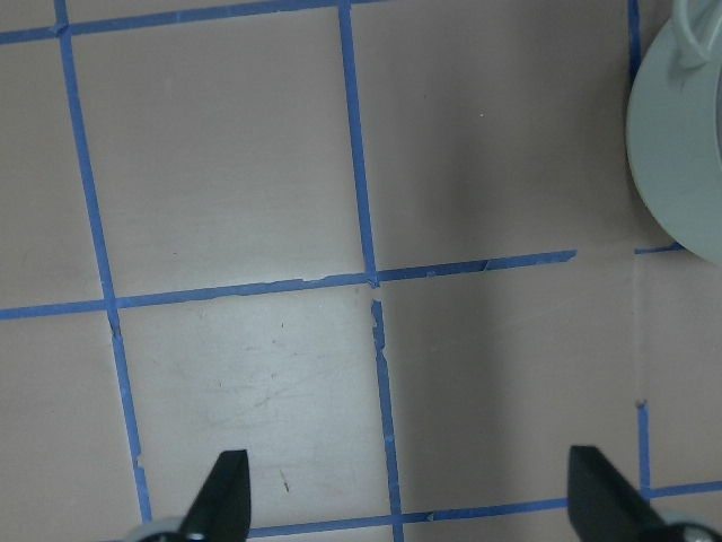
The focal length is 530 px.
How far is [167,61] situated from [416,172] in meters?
0.225

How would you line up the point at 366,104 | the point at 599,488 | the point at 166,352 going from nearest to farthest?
the point at 599,488, the point at 366,104, the point at 166,352

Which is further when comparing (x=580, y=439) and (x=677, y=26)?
(x=580, y=439)

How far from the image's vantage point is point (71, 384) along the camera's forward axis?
47.9cm

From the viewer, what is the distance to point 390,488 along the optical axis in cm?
49.5

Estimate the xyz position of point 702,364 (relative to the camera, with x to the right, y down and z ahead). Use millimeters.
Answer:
(303, 86, 480)

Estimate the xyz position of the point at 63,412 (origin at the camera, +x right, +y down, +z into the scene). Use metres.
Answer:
(-0.282, 0.131, 0.483)

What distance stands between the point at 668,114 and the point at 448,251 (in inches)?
7.74

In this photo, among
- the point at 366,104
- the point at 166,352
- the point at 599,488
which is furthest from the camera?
the point at 166,352

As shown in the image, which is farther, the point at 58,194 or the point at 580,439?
the point at 580,439

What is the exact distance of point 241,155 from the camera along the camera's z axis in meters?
0.447

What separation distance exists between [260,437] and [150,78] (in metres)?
0.327

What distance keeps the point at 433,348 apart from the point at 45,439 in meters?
0.368

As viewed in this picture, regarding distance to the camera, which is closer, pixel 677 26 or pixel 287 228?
pixel 677 26

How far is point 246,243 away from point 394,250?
12.9cm

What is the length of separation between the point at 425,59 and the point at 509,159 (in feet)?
0.357

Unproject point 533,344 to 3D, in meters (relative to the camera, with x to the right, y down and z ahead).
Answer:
(0.146, 0.068, 0.475)

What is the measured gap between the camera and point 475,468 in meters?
0.493

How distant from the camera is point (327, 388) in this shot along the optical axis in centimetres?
48.0

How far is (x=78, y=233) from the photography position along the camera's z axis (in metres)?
0.458

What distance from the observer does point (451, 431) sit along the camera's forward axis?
488mm

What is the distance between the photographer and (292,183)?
45.1 centimetres

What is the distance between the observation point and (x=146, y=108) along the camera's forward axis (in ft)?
1.443
